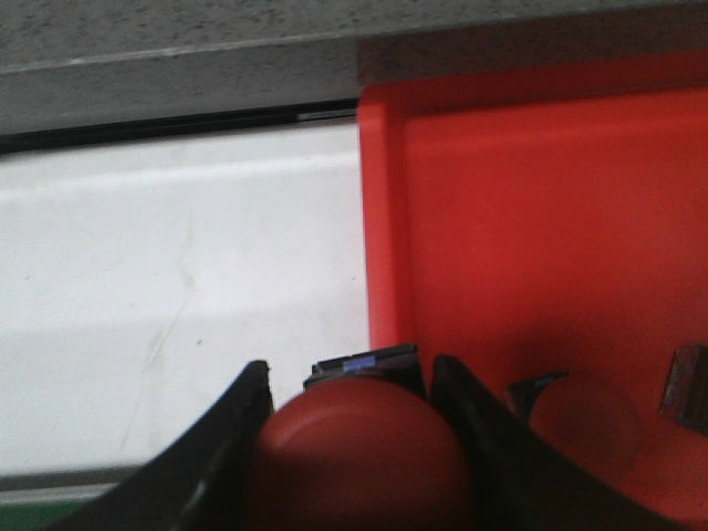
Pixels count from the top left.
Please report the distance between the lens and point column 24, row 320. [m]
0.305

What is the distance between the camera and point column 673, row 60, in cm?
25.6

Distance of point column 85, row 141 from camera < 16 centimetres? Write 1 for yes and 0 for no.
0

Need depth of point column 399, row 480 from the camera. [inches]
3.1

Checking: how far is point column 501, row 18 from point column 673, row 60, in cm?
10.0

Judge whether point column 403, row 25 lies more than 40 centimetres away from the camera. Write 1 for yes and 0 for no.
0

